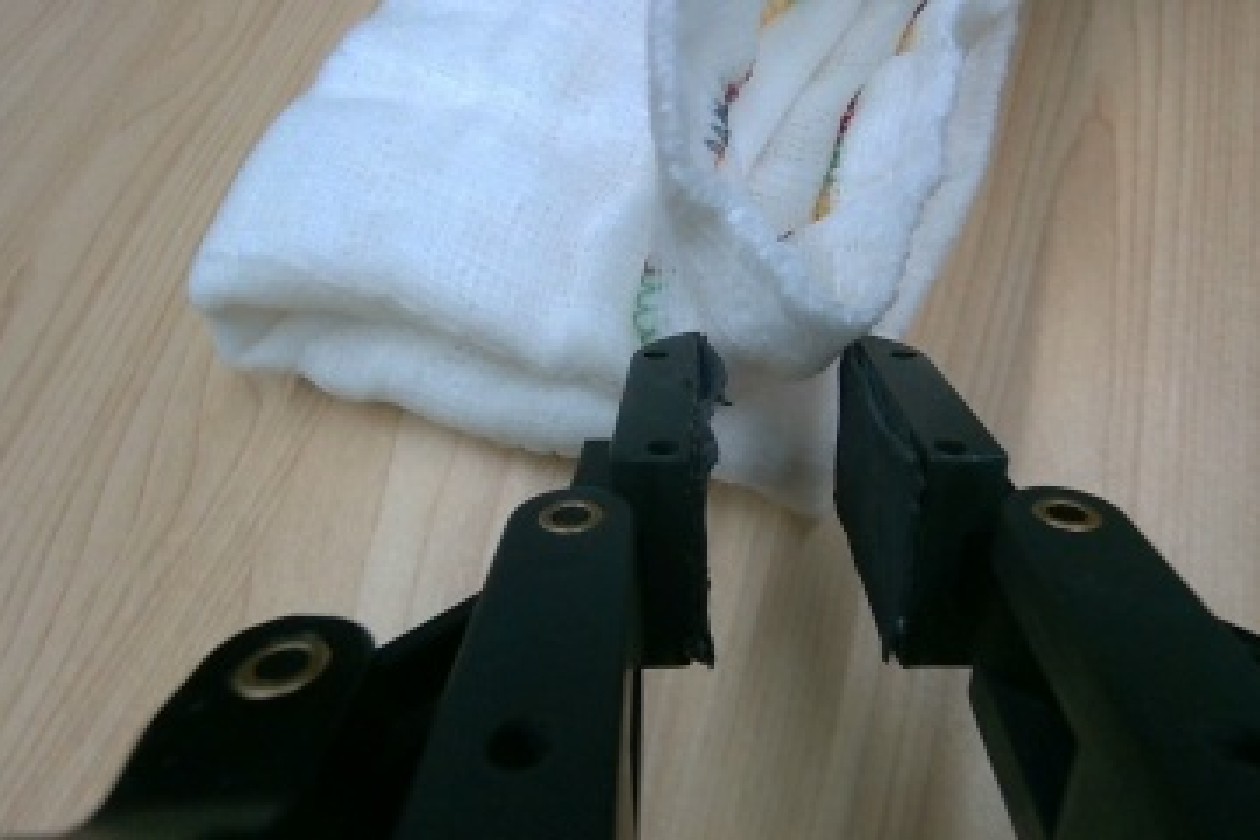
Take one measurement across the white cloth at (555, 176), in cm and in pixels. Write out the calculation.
True size ≈ 12.5 cm
Endpoints: (280, 116), (940, 262)
Size in pixels = √((940 − 280)² + (262 − 116)²) = 676 px
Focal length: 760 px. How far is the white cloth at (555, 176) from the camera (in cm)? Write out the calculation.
Distance from the camera = focal length × true size ÷ size in pixels = 760 × 12.5 ÷ 676 = 14.1 cm
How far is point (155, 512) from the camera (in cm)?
14.8
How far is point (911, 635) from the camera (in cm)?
8.4
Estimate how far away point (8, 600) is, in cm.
14.5
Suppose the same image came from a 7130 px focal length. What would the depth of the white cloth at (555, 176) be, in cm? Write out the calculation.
Distance from the camera = focal length × true size ÷ size in pixels = 7130 × 12.5 ÷ 676 = 131.8 cm
